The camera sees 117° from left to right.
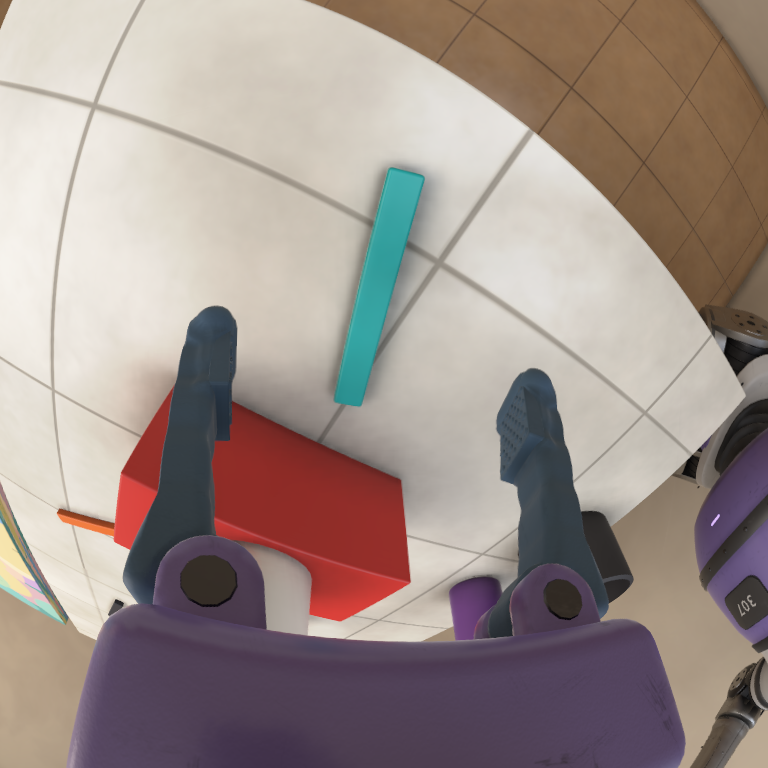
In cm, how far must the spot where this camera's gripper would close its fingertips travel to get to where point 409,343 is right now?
8.8

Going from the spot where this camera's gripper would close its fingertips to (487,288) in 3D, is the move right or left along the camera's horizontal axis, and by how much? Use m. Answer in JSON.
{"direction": "right", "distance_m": 0.060}

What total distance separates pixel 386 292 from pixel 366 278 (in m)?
0.013

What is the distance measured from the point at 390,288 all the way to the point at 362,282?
15 mm

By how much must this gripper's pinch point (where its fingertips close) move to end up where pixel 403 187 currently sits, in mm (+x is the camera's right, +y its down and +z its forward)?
(11, -87, 25)

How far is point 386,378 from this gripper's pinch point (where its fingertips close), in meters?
0.098

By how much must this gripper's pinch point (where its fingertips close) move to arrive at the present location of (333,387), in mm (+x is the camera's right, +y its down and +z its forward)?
(-29, 8, 100)

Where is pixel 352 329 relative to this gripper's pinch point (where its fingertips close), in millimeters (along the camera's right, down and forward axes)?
(-15, -24, 67)

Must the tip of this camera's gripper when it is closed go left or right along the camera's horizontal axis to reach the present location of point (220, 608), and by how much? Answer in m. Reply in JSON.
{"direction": "left", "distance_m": 0.022}

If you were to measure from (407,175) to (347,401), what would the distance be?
13.4 cm

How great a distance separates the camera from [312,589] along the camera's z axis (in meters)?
0.215

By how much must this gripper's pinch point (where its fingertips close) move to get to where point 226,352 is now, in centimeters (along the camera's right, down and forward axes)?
(-4.3, -0.4, -3.3)

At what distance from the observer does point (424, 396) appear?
0.795 ft

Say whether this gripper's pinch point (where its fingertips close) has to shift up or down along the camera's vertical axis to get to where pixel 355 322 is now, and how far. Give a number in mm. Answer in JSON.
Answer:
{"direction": "up", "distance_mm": 27}

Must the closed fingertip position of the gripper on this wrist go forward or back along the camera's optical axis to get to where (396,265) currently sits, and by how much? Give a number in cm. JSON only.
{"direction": "forward", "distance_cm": 4.7}

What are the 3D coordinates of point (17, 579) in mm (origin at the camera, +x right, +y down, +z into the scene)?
(-931, 496, 535)

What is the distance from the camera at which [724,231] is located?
83.2 cm

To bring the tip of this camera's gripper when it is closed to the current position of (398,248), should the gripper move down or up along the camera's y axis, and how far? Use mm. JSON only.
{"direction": "up", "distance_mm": 61}

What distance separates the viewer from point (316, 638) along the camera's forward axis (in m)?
0.040

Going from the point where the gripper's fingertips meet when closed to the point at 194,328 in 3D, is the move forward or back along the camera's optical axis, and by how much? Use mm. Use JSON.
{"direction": "back", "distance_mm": 29}
